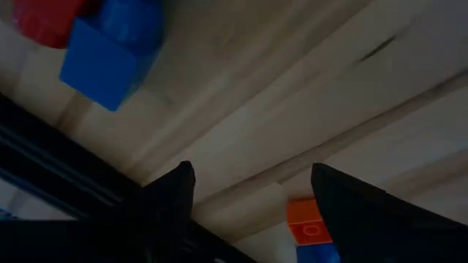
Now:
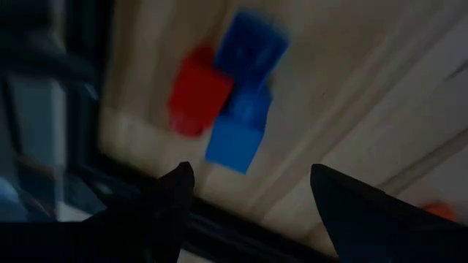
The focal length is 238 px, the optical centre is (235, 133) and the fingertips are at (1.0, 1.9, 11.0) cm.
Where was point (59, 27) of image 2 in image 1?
out of view
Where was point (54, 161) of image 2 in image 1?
out of view
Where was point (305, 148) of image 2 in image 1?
[206, 102]
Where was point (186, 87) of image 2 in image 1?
out of view
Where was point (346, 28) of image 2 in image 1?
out of view
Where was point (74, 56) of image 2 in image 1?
out of view
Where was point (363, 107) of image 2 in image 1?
[274, 67]
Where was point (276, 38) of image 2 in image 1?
out of view
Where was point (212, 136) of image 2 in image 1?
[68, 51]
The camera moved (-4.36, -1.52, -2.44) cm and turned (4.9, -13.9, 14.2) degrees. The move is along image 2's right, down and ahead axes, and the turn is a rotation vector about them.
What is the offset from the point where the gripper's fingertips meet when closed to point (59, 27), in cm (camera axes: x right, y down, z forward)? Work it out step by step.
Match in image 1: out of view, so can't triangulate
Depth ≈ 14.5 cm
Right of the camera ≈ -10.9 cm
Down from the camera ≈ -6.6 cm
Offset = (right, down, depth) − fingertips = (-10.9, -6.6, 14.5) − (1.0, 1.9, 11.0) = (-11.9, -8.5, 3.5) cm
Would closing now pinch that exact spot? no
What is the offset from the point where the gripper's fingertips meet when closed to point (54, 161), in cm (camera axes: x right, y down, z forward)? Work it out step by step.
Match in image 1: out of view, so can't triangulate
Depth ≈ 22.1 cm
Right of the camera ≈ -17.1 cm
Down from the camera ≈ 2.7 cm
Offset = (right, down, depth) − fingertips = (-17.1, 2.7, 22.1) − (1.0, 1.9, 11.0) = (-18.1, 0.8, 11.1) cm
Would closing now pinch that exact spot? no
